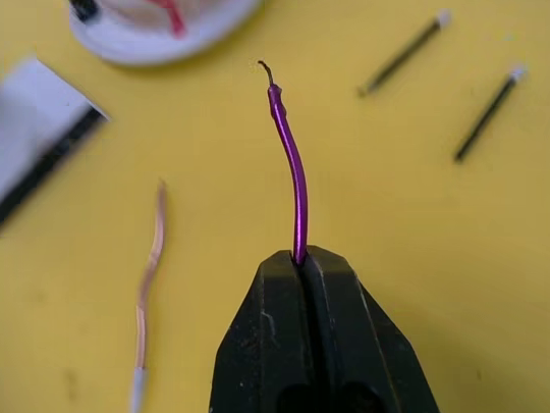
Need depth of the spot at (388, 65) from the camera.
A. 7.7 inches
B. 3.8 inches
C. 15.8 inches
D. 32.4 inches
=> A
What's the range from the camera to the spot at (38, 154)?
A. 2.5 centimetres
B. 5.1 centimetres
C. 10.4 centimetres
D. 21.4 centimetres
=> D
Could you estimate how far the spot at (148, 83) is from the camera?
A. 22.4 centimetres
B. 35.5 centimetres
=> A
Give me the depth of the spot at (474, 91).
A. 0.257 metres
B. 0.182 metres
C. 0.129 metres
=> B
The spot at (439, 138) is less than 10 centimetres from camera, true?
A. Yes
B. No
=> B
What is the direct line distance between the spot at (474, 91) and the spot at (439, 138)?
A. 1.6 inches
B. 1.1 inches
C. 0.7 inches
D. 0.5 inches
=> B
